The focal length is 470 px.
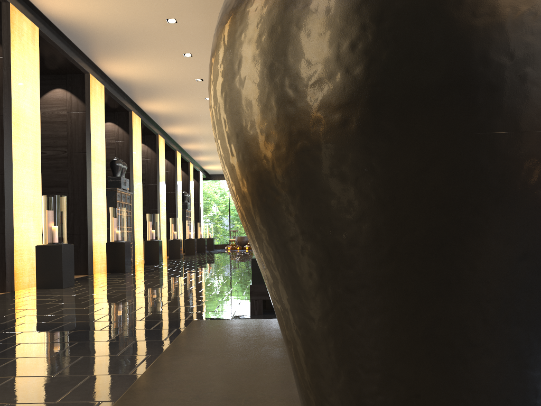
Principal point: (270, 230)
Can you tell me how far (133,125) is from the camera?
12719 mm

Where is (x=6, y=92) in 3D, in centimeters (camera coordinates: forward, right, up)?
(669, -377, 198)

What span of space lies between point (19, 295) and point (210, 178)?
21648mm

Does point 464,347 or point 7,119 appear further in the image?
point 7,119

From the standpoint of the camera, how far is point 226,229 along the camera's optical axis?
3292 centimetres

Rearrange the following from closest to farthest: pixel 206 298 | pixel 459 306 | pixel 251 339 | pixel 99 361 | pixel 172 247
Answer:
pixel 459 306 < pixel 251 339 < pixel 99 361 < pixel 206 298 < pixel 172 247

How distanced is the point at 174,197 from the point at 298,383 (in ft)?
60.7

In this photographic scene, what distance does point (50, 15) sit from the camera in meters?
7.63

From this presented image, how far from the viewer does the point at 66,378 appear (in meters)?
2.44

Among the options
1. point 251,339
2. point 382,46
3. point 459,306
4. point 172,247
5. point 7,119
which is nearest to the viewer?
point 382,46

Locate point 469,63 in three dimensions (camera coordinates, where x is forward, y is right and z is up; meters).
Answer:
(0.20, 0.08, 0.07)

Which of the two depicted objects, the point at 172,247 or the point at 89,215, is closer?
the point at 89,215

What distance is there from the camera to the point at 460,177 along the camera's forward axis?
0.21m

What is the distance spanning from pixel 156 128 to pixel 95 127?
5.44 metres

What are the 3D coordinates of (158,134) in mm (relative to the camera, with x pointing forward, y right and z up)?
(15573, -3721, 3201)

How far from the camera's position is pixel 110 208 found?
999cm

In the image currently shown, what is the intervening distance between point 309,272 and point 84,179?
1012 cm

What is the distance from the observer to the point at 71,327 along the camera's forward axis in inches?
151

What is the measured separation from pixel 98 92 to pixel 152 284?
5159 mm

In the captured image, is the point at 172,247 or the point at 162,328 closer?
the point at 162,328

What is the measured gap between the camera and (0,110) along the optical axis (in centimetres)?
664

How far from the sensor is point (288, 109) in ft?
0.78

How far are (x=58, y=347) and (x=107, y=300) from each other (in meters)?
2.43
